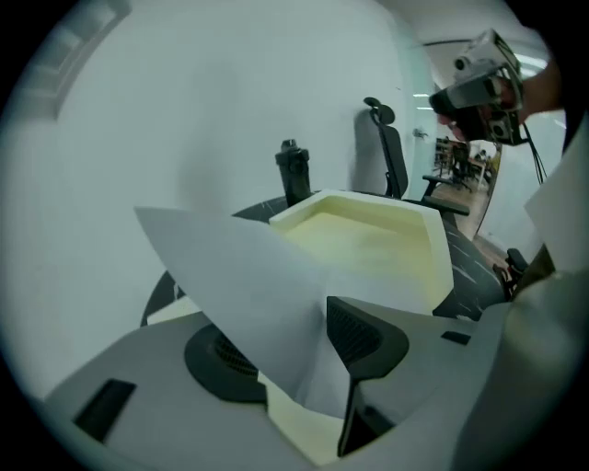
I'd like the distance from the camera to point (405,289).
~18.6 centimetres.

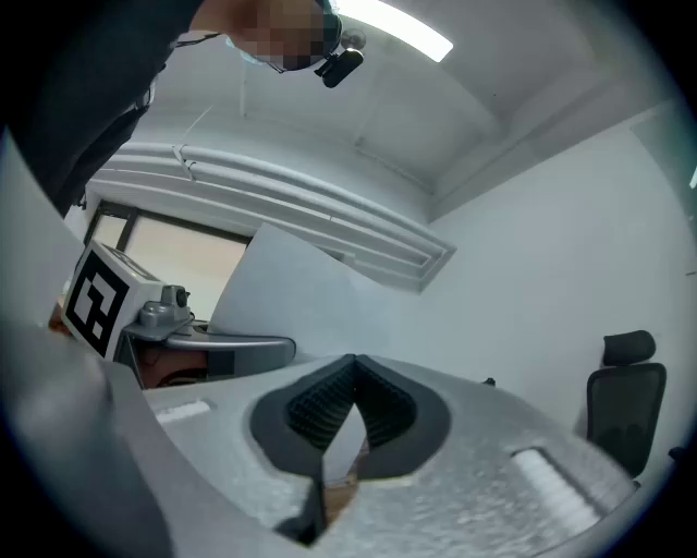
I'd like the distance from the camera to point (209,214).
~118.6 centimetres.

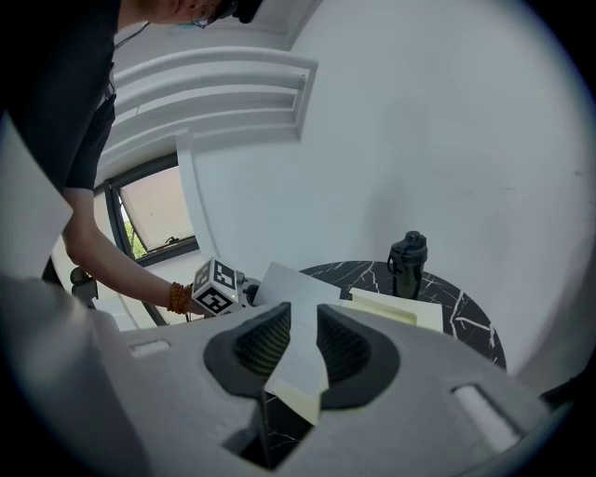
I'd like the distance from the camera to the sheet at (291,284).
~36.4 centimetres.

